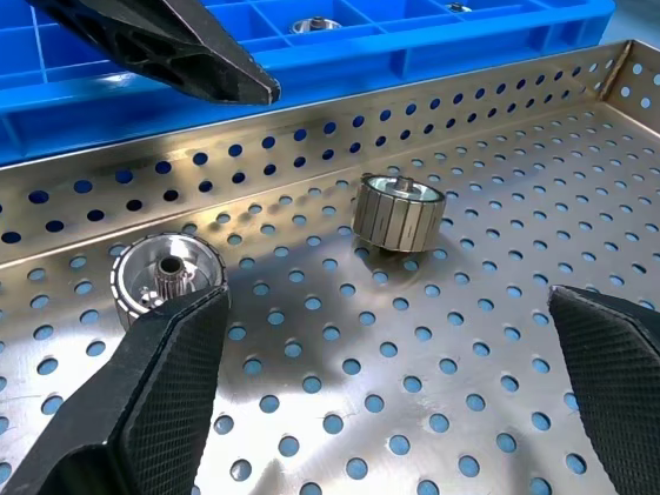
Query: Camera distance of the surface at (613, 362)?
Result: 0.078m
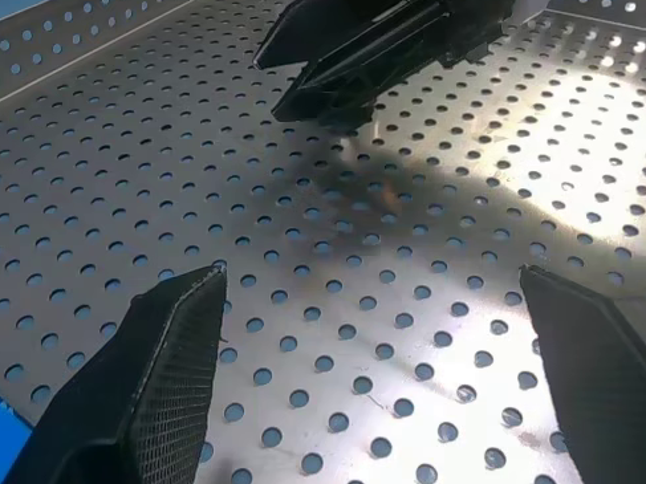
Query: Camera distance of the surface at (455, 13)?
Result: 0.192m
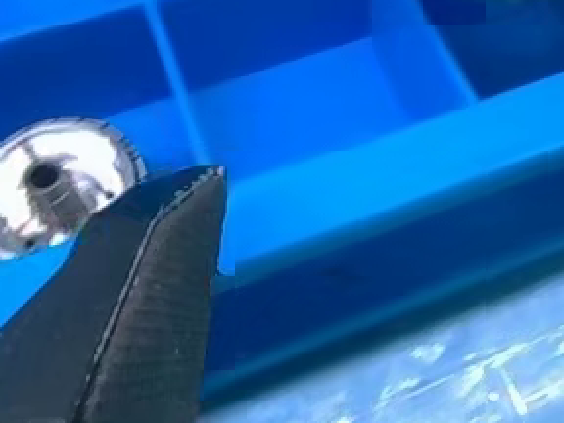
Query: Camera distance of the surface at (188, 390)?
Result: 0.089m
